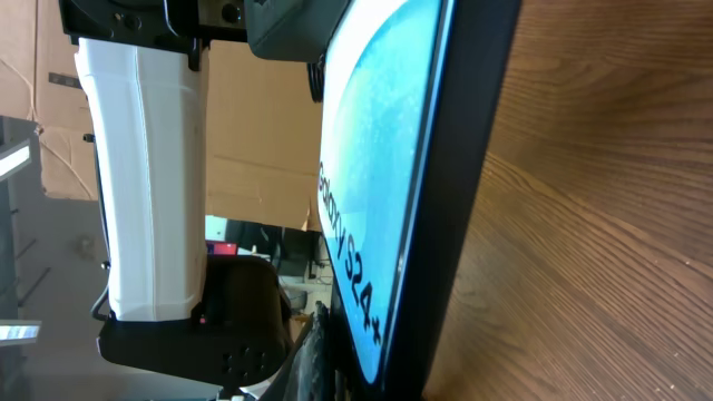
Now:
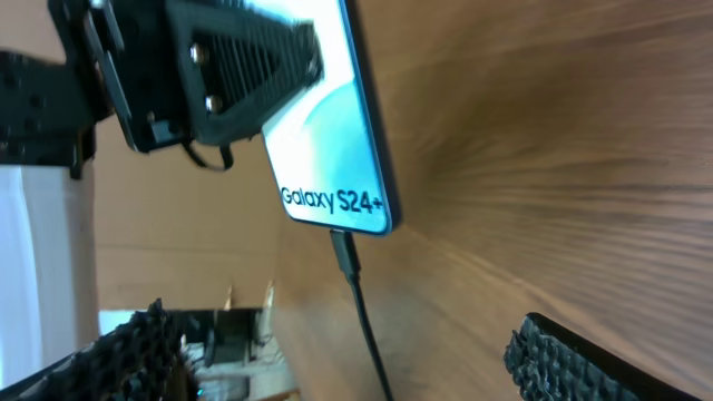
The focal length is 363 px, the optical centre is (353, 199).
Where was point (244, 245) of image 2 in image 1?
hidden
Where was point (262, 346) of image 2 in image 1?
[322, 268]
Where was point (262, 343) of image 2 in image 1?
[322, 265]
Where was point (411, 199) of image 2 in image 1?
[543, 142]
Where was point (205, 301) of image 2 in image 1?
[285, 220]
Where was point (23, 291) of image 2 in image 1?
[150, 182]
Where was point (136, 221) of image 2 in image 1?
[228, 132]
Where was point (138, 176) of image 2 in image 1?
[233, 87]
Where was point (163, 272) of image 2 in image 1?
[249, 185]
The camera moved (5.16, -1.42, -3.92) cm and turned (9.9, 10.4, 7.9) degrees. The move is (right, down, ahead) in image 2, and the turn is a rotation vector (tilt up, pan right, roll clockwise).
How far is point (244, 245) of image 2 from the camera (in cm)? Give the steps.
Same point in image 1: hidden, so can't triangulate
Depth by eye ≈ 95.5 cm
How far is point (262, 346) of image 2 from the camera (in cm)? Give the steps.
Same point in image 1: (322, 268)
Lens distortion: small
Without the rotation = (322, 268) rotated by (-9.9, -10.4, -7.9) degrees = (266, 348)
Parallax in x = 266 - 262 = 4 px, too small to triangulate
Depth by eye ≈ 341.4 cm
